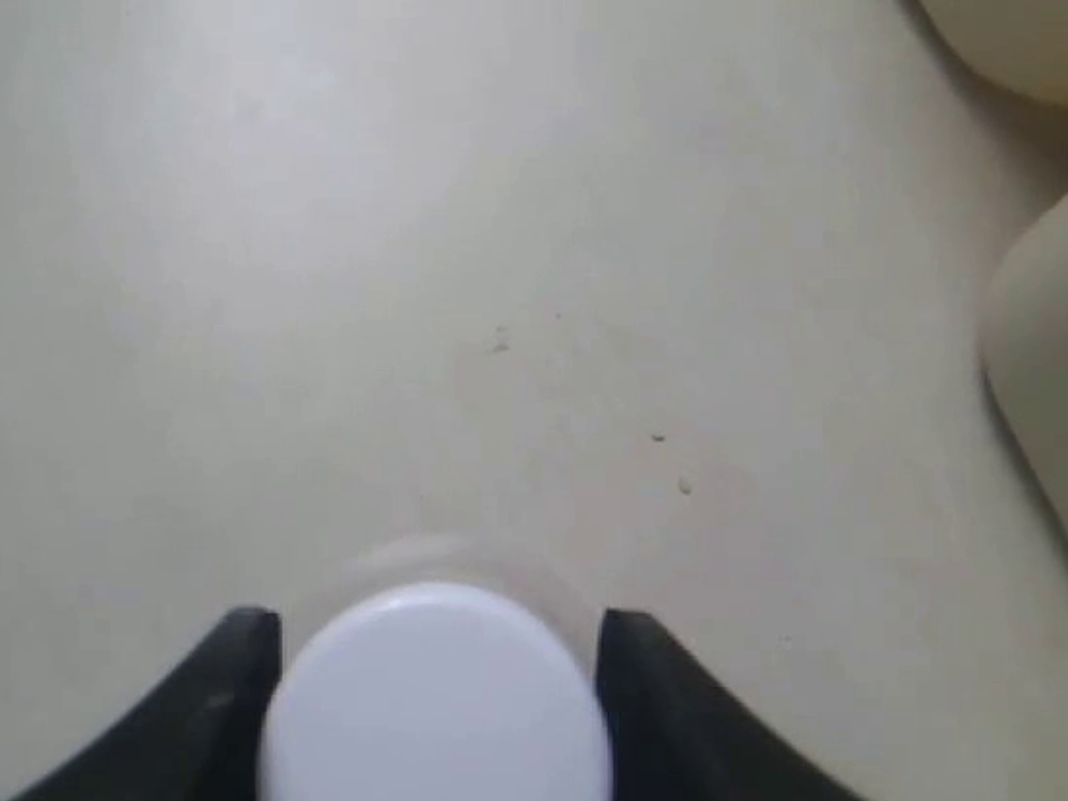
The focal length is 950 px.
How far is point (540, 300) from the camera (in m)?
0.271
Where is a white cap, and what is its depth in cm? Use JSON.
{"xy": [436, 757], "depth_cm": 9.9}
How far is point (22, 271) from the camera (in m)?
0.277
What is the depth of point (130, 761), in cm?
8.0
